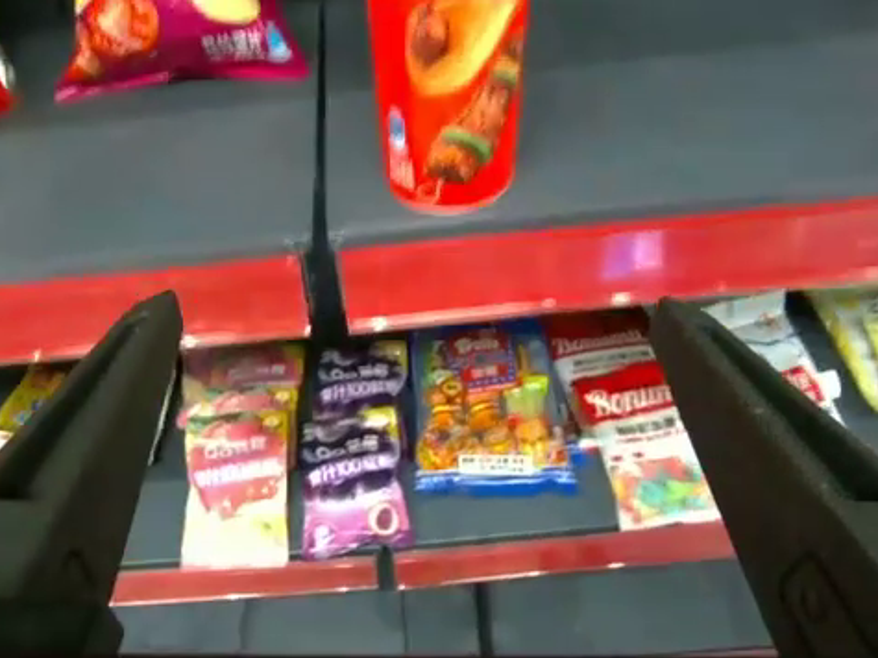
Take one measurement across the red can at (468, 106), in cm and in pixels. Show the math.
Physical span ≈ 5.9 cm
Edge pixels: (379, 106), (518, 106)
Span in the image = 518 − 379 = 139 px
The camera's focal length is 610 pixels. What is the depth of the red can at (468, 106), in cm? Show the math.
Distance from the camera = focal length × physical span ÷ span in the image = 610 × 5.9 ÷ 139 = 25.9 cm
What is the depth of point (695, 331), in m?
0.111
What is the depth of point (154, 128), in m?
0.374
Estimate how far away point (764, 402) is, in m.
0.095
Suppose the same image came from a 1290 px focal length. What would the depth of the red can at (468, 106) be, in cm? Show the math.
Distance from the camera = focal length × physical span ÷ span in the image = 1290 × 5.9 ÷ 139 = 54.8 cm
